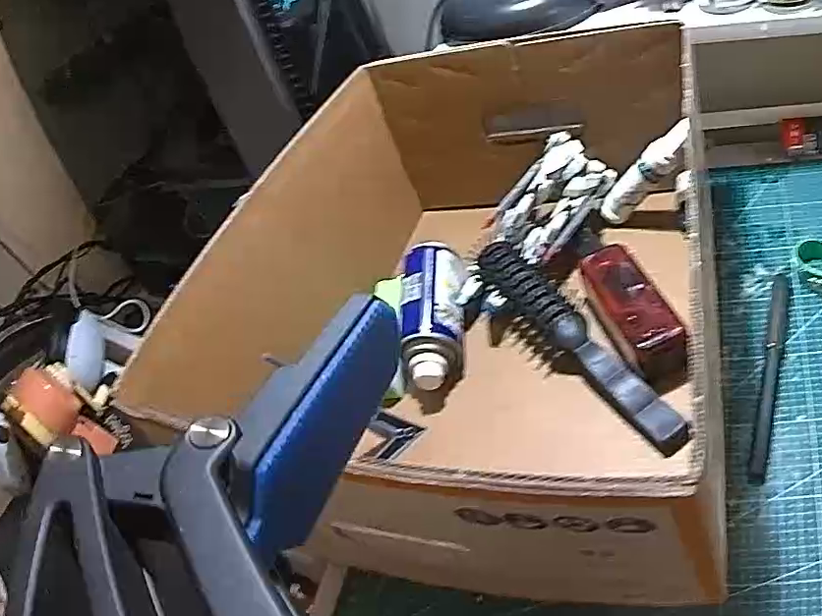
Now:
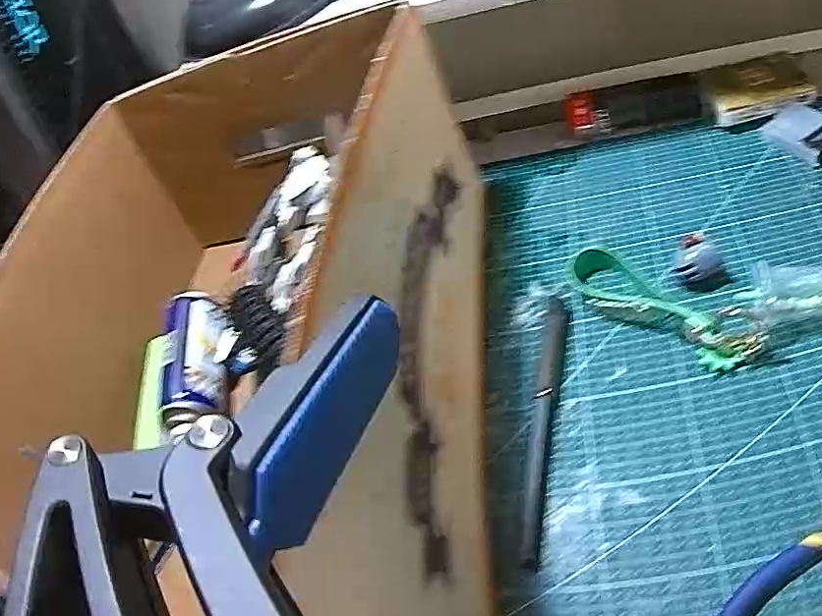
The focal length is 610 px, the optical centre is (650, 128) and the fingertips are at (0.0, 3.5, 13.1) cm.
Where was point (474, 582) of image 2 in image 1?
[720, 486]
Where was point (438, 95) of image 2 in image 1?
[694, 104]
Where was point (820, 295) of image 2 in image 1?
out of view
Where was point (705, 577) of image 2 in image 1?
out of view
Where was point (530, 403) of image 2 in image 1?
[759, 354]
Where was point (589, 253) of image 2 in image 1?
[810, 243]
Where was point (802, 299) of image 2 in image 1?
out of view
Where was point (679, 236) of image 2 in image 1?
out of view
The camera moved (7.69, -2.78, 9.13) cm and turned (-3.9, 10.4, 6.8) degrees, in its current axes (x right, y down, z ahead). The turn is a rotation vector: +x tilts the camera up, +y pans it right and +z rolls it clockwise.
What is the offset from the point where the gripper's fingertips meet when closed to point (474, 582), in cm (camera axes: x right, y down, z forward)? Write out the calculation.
In image 1: (720, 486)
Lens distortion: too large to triangulate
Estimated depth ~ 19.0 cm
Right of the camera ~ -7.2 cm
Down from the camera ~ 18.6 cm
Offset = (right, down, depth) - fingertips = (-7.2, 18.6, 19.0) - (0.0, 3.5, 13.1) = (-7.2, 15.1, 5.9) cm
Would the fingertips close on that exact spot? no
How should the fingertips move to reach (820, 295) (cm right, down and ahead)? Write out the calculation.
In image 1: out of view, so can't triangulate
Estimated depth ~ 28.9 cm
Right of the camera ~ 8.5 cm
Down from the camera ~ 8.4 cm
Offset = (right, down, depth) - fingertips = (8.5, 8.4, 28.9) - (0.0, 3.5, 13.1) = (8.5, 4.9, 15.8) cm
Would the fingertips close on that exact spot? no
